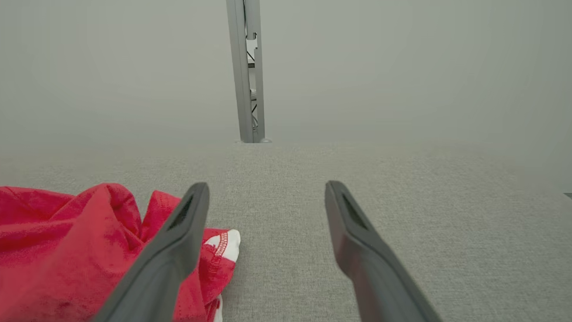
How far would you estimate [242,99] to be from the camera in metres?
0.702

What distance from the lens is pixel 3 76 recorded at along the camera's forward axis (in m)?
0.644

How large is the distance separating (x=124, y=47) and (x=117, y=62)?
0.139 ft

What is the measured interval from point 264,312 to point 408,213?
0.174 meters

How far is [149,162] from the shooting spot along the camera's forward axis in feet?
1.278

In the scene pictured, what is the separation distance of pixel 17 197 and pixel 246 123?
0.534 metres

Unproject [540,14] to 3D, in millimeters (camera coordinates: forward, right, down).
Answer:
(612, 535, -308)

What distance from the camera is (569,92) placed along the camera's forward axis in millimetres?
700

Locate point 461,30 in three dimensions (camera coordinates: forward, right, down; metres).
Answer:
(0.631, 0.377, -0.281)

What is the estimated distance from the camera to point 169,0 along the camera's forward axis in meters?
0.580

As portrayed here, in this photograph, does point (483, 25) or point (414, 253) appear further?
point (483, 25)

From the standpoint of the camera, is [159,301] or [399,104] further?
[399,104]

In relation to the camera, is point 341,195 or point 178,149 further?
point 178,149

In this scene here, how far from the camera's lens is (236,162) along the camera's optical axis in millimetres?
389

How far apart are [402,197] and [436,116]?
19.58 inches

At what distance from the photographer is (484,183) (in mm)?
361

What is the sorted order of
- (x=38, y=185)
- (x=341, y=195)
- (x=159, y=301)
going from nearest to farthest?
1. (x=159, y=301)
2. (x=341, y=195)
3. (x=38, y=185)

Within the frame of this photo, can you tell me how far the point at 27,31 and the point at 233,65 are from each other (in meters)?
0.490

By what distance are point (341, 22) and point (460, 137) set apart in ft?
1.381

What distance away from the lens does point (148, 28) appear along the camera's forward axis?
1.989 feet

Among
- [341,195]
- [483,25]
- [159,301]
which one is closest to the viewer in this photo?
[159,301]

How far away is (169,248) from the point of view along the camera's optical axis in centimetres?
7.7

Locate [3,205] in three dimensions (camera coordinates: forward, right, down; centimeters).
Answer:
(22.8, -24.4, 4.0)
